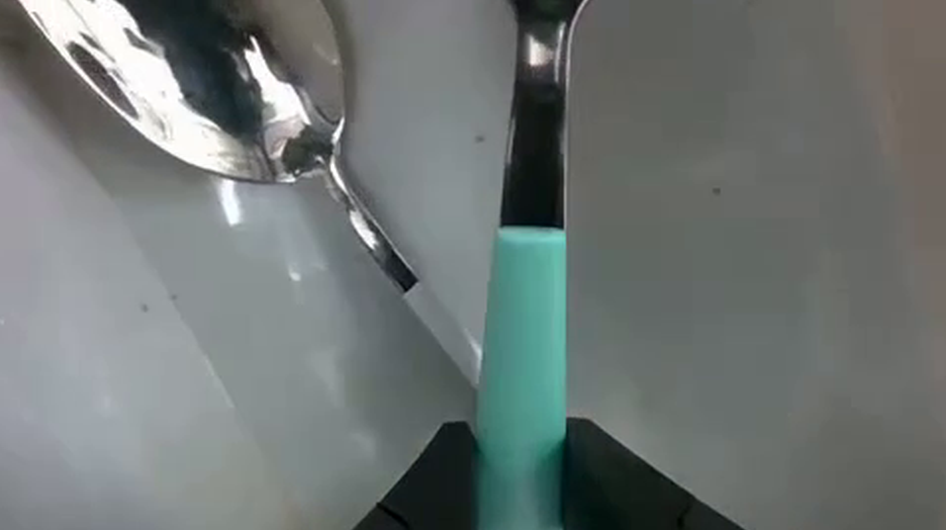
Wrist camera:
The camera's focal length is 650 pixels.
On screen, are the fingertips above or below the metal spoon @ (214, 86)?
Below
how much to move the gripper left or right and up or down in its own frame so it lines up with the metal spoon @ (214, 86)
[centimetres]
Left: 4.8 centimetres, up: 5.9 centimetres
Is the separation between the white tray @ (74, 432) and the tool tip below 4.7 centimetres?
Nope
